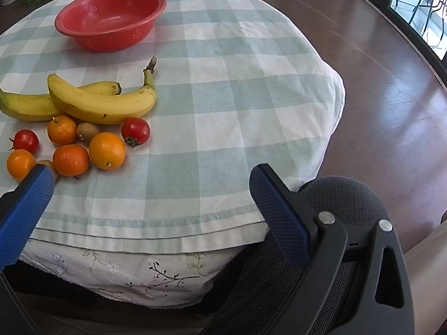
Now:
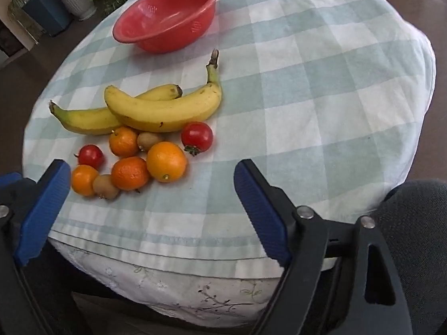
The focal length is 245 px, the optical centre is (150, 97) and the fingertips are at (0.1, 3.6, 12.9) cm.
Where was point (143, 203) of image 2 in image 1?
[84, 190]
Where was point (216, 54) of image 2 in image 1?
[154, 61]
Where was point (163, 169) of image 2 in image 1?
[107, 157]
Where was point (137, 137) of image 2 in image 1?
[77, 126]
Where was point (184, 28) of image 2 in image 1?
[127, 33]
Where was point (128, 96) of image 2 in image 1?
[72, 86]
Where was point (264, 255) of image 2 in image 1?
[206, 232]
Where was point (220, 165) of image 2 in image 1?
[155, 157]
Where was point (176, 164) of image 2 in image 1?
[119, 154]
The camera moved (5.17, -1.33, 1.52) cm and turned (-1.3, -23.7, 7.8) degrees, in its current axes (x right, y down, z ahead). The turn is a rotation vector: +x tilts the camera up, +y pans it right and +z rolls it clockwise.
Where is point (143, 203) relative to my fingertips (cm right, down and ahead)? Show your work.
Same point in image 1: (84, 190)
Lens distortion: too large to triangulate
Depth by eye ≈ 22.8 cm
Right of the camera ≈ -0.7 cm
Down from the camera ≈ 10.7 cm
Offset = (right, down, depth) - fingertips = (-0.7, 10.7, 22.8) - (0.1, 3.6, 12.9) = (-0.8, 7.1, 9.9) cm
Between the fingers? no
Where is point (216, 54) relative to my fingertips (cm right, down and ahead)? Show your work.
Same point in image 1: (154, 61)
Lens distortion: small
Without the rotation = (154, 61) rotated by (1.3, 23.7, -7.8) degrees = (256, 44)
Disparity in x = 256 - 216 = 40 px
Pixels from centre = 256 - 150 = 106 px
Depth = (focal length × move right - pixels from centre × move ahead) / disparity = (245 × 5.17 - 106 × 1.52) / 40 = (1266.65 - 161.12) / 40 = 1105.53 / 40 = 27.6 cm
Right of the camera ≈ 7.6 cm
Down from the camera ≈ -5.0 cm
Offset = (right, down, depth) - fingertips = (7.6, -5.0, 27.6) - (0.1, 3.6, 12.9) = (7.5, -8.6, 14.7) cm
Between the fingers? no
